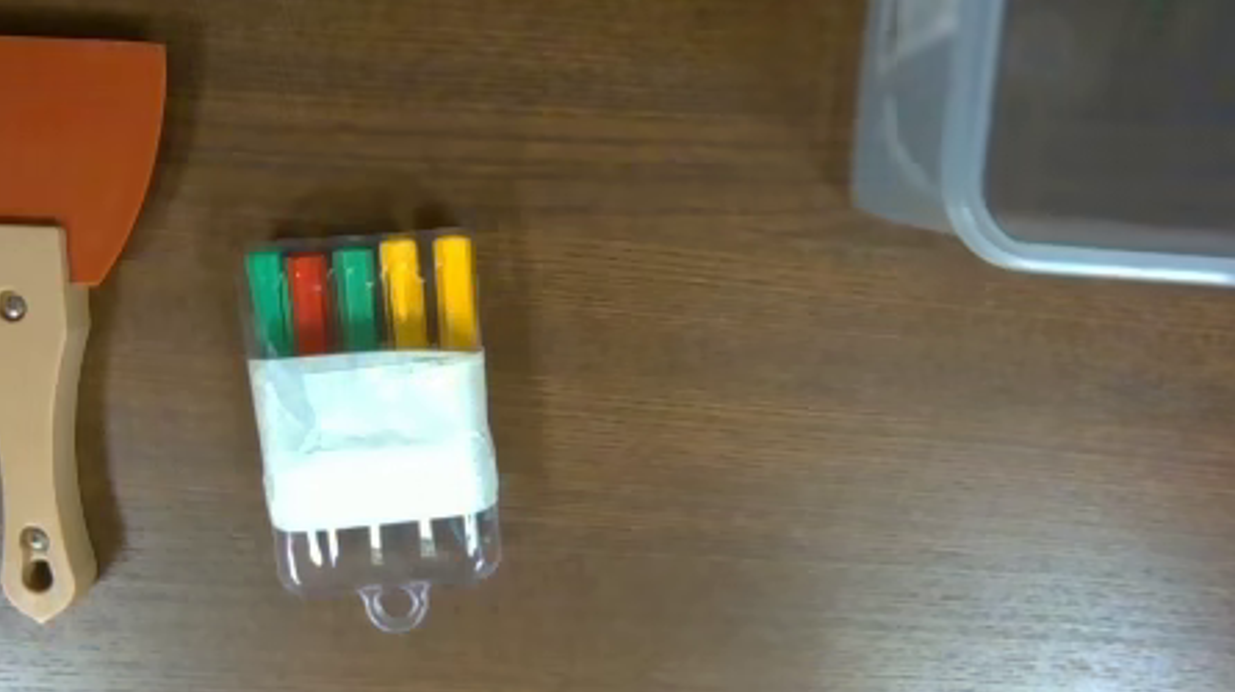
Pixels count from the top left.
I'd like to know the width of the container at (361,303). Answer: 68mm
